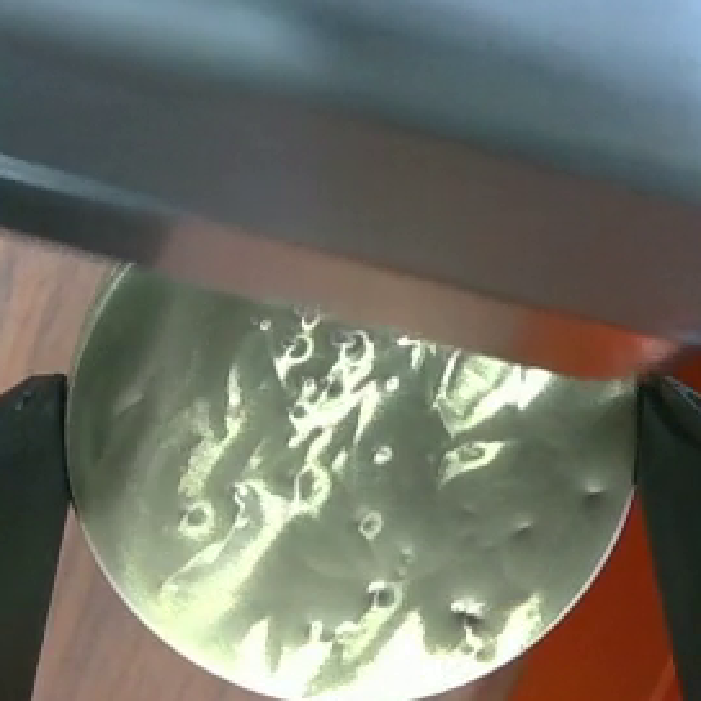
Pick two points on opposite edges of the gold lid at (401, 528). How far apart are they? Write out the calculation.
Actual size: about 7.7 cm
Endpoints: (69, 452), (594, 573)
Apparent size = sqrt((594 - 69)^2 + (573 - 452)^2) = 539 px
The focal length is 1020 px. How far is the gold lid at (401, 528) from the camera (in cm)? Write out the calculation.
Distance from the camera = focal length * actual size / apparent size = 1020 * 7.7 / 539 = 14.6 cm
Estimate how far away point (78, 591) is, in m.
0.219
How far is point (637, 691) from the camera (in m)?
0.172
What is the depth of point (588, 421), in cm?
14.3
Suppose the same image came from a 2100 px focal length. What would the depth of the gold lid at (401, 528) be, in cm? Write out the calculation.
Distance from the camera = focal length * actual size / apparent size = 2100 * 7.7 / 539 = 30.0 cm
